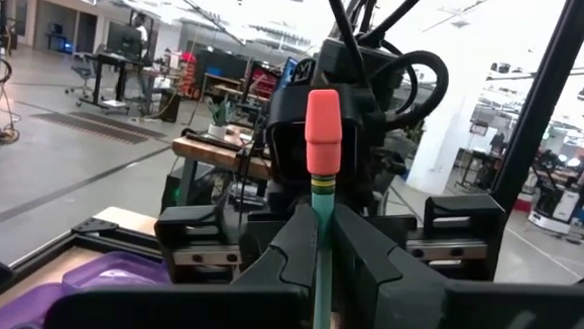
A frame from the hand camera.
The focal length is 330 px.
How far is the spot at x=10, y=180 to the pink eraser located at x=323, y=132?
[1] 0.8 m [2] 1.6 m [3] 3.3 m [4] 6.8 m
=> 3
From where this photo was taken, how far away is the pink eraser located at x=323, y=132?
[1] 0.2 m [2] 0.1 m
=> 2
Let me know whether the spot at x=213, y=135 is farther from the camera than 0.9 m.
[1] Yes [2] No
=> 1
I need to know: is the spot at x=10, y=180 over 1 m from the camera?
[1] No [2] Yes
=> 2
